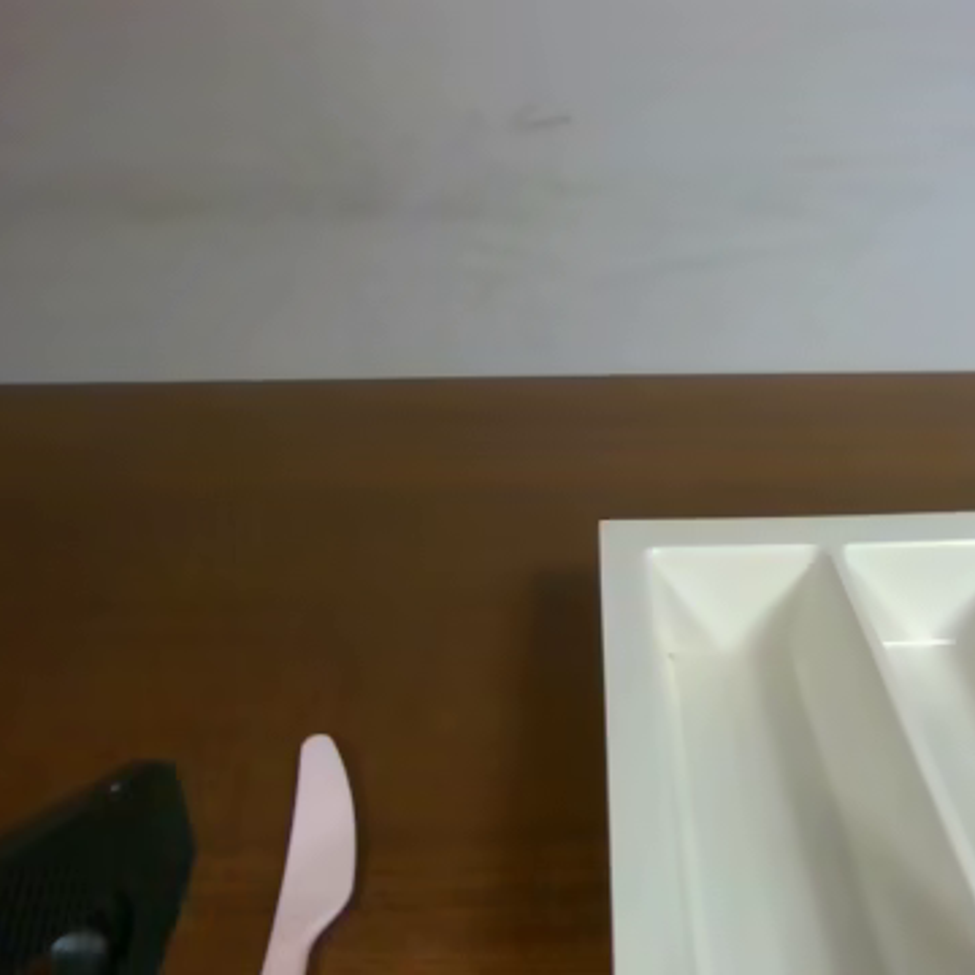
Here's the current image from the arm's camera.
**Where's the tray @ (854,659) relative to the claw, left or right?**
right

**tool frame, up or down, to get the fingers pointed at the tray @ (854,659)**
down

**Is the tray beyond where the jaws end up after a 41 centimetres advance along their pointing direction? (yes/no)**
no

